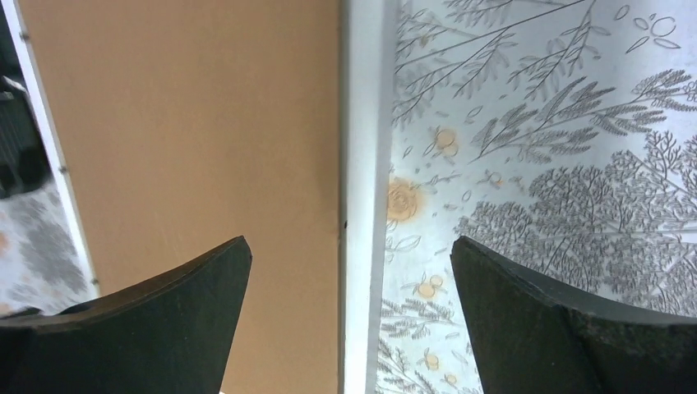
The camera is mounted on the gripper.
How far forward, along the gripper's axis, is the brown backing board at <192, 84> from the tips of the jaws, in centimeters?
13.0

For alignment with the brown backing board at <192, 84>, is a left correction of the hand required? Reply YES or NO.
YES

